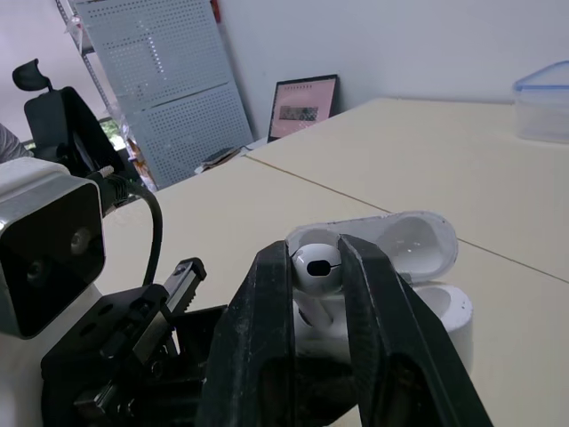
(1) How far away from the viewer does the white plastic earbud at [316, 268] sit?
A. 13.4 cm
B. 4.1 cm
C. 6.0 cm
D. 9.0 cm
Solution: D
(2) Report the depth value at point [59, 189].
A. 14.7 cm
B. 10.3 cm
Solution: B
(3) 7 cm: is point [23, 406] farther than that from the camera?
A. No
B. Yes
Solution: B
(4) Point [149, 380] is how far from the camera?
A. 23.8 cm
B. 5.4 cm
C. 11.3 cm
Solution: C
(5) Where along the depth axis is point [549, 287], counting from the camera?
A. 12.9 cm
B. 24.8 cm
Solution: B
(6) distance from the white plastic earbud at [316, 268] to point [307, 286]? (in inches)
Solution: 0.2 in
